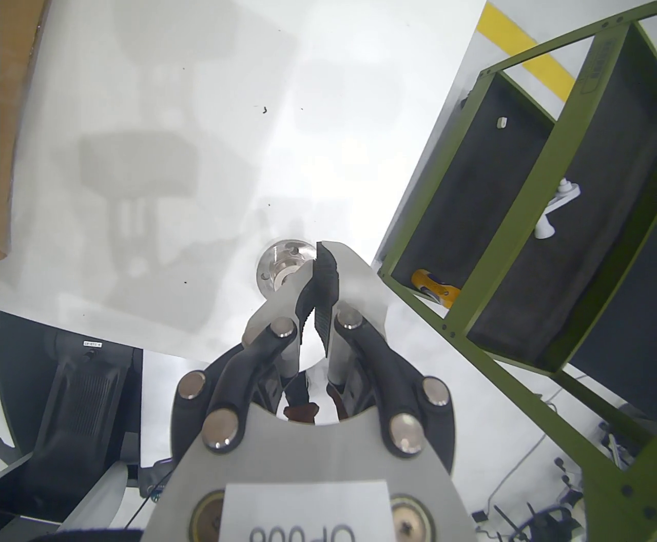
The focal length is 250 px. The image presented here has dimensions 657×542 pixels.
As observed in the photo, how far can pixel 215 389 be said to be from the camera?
6.6 centimetres

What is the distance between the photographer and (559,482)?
1.821 meters

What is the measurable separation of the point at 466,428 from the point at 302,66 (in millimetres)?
1711

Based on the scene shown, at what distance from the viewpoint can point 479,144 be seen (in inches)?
26.93

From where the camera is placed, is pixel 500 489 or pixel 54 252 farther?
pixel 500 489

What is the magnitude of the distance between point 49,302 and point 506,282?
0.653 meters

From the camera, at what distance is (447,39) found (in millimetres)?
160

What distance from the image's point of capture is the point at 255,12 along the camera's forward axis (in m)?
0.141

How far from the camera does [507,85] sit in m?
0.619

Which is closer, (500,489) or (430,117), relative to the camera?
(430,117)

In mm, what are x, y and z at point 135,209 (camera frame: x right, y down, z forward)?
(-127, -39, 168)

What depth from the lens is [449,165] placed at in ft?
2.177

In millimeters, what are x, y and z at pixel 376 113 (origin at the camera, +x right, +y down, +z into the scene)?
(40, -107, 170)

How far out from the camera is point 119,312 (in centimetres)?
18.8

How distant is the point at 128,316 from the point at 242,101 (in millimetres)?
181

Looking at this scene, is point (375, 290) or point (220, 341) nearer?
point (375, 290)

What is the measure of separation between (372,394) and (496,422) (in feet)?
5.927

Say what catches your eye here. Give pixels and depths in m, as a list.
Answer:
- green metal rack (519, 220): 0.413 m
- metal table fitting (286, 267): 0.180 m
